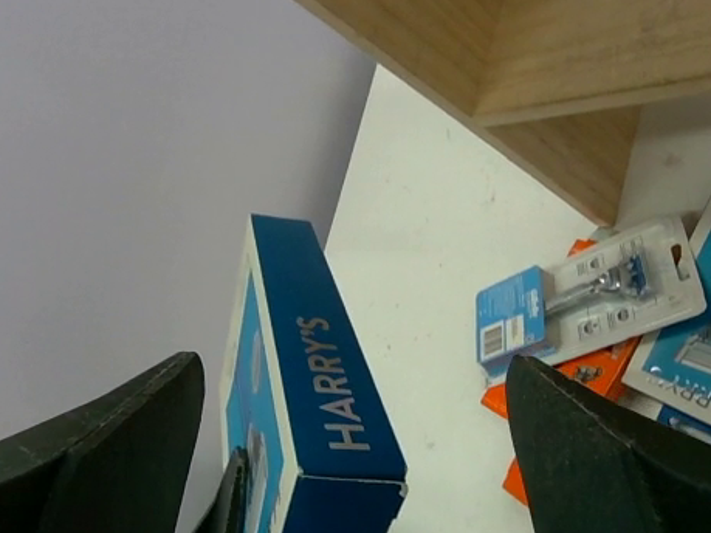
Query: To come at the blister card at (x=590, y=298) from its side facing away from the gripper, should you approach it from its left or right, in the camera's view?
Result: right
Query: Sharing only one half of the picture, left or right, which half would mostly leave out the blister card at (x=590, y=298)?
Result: left
